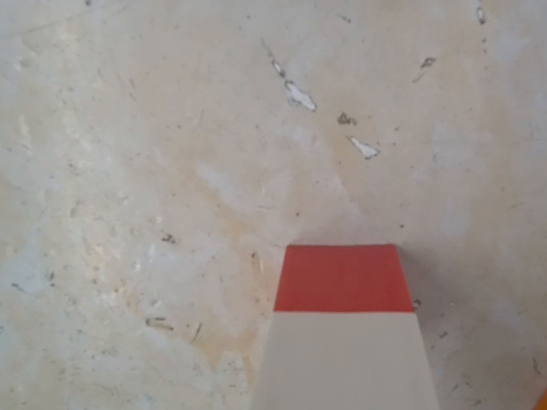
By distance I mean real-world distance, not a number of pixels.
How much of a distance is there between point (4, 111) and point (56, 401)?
8.5 centimetres

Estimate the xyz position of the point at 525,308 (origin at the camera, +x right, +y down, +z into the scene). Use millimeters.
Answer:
(75, 29, 146)

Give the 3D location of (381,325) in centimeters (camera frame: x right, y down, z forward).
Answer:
(2.3, 2.4, 10.8)

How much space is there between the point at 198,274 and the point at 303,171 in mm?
42

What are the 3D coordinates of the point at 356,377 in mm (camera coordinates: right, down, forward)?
(16, 29, 93)

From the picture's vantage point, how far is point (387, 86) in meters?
0.131

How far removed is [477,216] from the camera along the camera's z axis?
0.140 metres

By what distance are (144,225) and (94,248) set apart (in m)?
0.016

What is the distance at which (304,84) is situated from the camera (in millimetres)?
134

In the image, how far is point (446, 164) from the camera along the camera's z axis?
0.136 m

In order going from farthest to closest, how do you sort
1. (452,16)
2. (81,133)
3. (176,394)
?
(176,394), (81,133), (452,16)

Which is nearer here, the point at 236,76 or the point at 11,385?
the point at 236,76

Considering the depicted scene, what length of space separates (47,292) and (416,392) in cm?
11.7

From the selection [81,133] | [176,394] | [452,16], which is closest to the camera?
[452,16]

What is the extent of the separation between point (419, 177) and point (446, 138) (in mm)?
12

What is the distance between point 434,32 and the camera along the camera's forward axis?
4.95 inches

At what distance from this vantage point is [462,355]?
0.153m

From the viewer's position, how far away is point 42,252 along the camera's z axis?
0.521 feet

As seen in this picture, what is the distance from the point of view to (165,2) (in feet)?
0.433

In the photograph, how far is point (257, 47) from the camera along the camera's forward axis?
0.133 metres

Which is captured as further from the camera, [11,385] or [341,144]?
[11,385]
